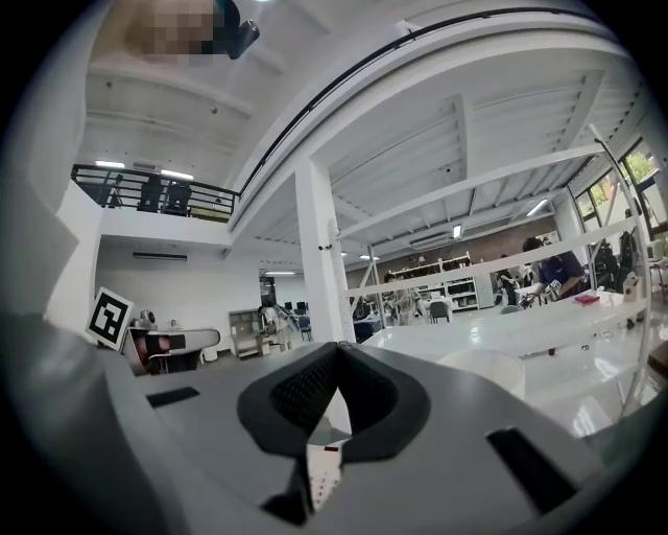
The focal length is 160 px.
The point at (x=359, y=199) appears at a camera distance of 2.5 m.
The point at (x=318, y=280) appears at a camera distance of 1.1 m.
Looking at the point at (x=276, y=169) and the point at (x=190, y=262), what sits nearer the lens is the point at (x=276, y=169).
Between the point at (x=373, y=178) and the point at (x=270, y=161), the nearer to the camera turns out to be the point at (x=270, y=161).
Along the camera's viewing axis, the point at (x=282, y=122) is 2.5 m out.
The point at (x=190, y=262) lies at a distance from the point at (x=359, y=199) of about 4.1 m.
